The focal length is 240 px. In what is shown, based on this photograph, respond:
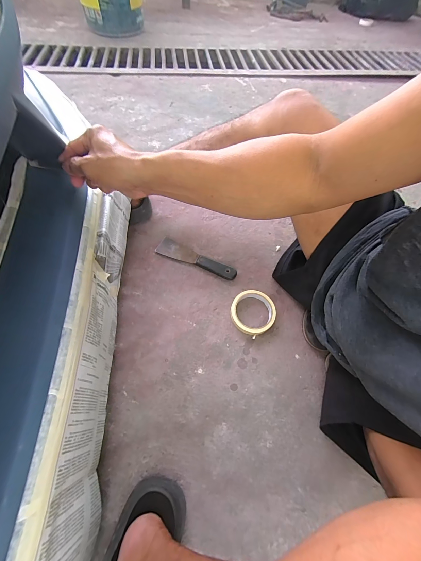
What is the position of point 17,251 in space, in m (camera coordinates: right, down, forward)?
(-0.240, -0.036, 0.296)

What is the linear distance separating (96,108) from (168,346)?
0.83 metres

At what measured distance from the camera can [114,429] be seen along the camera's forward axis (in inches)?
16.07

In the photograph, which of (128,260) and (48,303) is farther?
(128,260)

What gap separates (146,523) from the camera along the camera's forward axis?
0.32 m

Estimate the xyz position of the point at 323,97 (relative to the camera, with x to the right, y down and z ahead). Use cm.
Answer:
(43.5, -70.3, 91.6)

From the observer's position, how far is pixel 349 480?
1.303 feet

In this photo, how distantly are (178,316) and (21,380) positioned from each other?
0.29 metres

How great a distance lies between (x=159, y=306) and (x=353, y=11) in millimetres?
2480

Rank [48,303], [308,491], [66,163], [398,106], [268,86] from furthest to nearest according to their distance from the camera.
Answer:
[268,86], [308,491], [66,163], [48,303], [398,106]

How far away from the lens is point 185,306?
51.5 cm

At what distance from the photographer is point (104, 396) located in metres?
0.38

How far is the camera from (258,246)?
599 mm

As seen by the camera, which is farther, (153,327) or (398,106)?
(153,327)

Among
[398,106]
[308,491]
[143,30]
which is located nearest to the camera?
[398,106]

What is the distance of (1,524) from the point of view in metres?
0.19

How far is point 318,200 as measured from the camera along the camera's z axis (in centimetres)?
29.1

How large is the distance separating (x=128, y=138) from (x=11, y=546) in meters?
0.86

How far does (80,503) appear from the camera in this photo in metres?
0.29

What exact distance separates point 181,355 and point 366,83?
132.9cm

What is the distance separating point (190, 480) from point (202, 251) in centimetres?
43.9

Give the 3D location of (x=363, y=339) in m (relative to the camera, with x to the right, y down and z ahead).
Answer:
(0.209, 0.081, 0.326)
